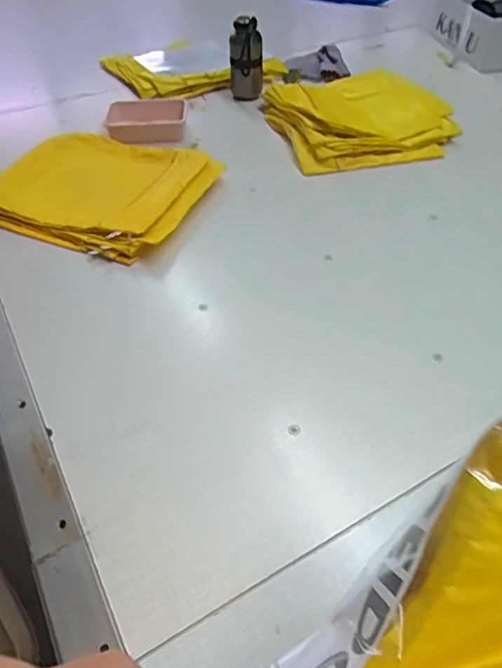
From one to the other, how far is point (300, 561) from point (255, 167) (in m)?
0.731

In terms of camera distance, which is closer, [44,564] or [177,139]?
[44,564]

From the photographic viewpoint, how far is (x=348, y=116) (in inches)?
42.62

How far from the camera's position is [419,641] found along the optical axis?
0.284 meters

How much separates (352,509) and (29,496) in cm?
34.0

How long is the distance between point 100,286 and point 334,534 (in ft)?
1.684

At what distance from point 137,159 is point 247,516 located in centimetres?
77.4

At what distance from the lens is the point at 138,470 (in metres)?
0.571

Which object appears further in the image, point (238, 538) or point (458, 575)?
point (238, 538)

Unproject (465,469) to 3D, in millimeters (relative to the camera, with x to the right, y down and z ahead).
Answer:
(128, 81, 306)

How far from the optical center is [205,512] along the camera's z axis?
1.761 feet

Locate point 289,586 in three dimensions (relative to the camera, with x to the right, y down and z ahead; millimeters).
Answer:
(36, 235, 477)

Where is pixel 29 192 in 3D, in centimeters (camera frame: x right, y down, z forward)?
(-42.2, -27.0, 97.9)

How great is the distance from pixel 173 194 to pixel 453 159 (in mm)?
579

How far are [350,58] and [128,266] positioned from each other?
1.270 m

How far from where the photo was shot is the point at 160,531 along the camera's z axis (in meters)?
0.521

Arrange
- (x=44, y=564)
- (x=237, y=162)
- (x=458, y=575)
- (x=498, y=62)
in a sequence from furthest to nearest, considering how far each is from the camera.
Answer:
(x=498, y=62) → (x=237, y=162) → (x=44, y=564) → (x=458, y=575)

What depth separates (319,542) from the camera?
0.505 meters

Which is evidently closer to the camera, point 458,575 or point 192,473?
point 458,575

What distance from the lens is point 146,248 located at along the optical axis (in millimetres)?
808

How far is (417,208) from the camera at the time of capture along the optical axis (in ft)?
2.968

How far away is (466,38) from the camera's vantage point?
1376 mm

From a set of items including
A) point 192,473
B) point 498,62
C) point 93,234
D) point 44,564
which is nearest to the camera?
point 44,564
